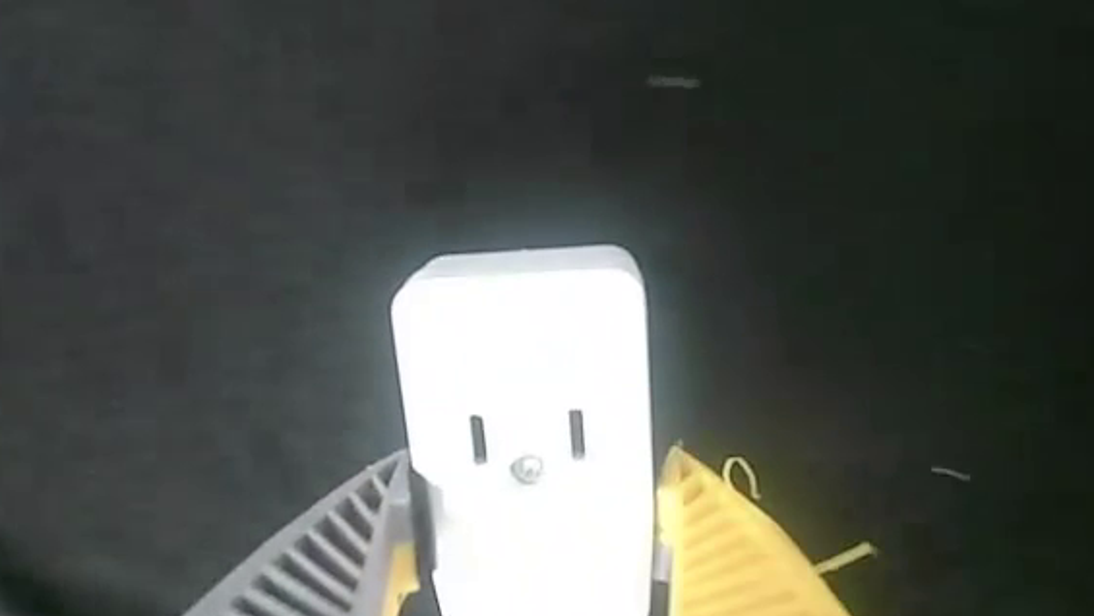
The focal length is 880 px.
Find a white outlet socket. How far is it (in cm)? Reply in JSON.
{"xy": [519, 388], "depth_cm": 11.3}
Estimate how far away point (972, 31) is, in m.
0.108
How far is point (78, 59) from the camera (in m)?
0.113
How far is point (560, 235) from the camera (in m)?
0.118
